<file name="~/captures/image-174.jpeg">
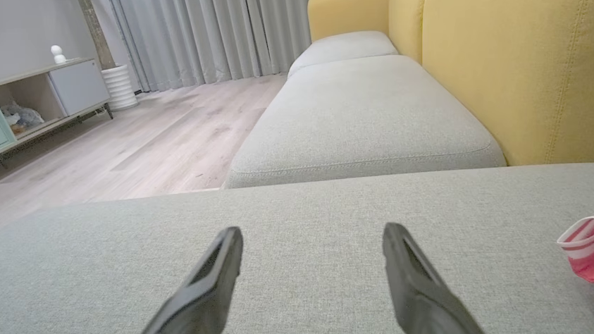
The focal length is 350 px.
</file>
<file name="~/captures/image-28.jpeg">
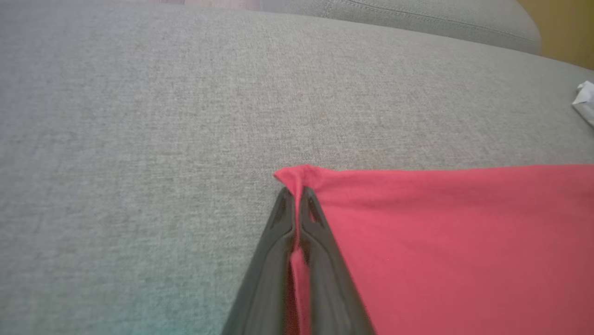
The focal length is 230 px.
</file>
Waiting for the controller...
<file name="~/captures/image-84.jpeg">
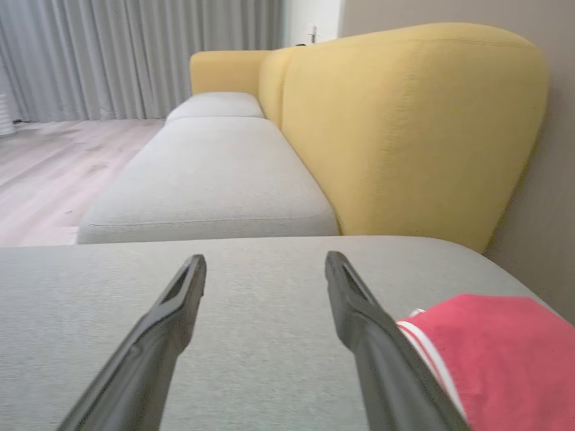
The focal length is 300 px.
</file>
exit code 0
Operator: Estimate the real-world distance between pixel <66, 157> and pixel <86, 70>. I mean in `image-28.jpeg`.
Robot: 0.06 m
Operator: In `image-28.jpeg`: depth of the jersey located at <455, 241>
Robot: 0.10 m
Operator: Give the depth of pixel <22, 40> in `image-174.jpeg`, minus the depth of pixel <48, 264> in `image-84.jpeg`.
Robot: 2.28 m
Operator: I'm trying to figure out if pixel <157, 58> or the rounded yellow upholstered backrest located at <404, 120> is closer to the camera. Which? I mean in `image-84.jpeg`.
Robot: The rounded yellow upholstered backrest located at <404, 120>
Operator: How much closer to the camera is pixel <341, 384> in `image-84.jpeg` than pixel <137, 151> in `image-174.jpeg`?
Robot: 1.85 m
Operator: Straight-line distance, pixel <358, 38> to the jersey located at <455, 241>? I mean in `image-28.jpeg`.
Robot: 0.17 m
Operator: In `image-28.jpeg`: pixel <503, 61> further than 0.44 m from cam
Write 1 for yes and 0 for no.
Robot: 0
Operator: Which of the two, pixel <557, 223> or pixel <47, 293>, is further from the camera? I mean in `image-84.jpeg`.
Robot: Pixel <557, 223>
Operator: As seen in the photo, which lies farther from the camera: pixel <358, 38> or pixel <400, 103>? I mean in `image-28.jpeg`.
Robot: Pixel <358, 38>
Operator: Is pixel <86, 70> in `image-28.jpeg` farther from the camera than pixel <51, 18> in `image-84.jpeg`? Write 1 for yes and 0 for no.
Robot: 0
